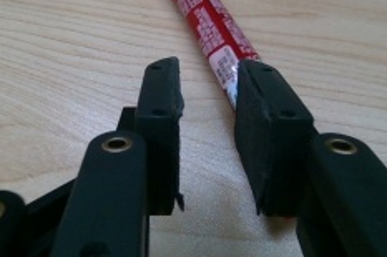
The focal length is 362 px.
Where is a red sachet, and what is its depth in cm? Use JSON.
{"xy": [198, 10], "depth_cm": 16.3}
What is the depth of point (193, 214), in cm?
12.2
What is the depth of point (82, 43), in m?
0.170
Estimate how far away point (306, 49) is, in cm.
16.3
